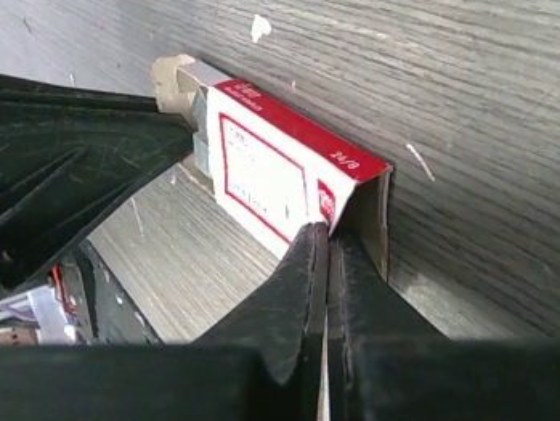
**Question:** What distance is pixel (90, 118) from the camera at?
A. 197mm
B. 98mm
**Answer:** A

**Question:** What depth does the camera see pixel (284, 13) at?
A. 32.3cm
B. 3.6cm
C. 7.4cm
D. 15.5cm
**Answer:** D

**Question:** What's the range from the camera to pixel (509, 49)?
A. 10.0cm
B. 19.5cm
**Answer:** A

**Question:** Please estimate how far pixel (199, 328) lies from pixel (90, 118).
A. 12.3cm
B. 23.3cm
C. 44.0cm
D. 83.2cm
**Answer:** A

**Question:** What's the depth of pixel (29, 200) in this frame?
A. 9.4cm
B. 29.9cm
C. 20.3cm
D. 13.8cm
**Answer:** C

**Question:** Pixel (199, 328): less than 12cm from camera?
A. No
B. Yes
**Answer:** A

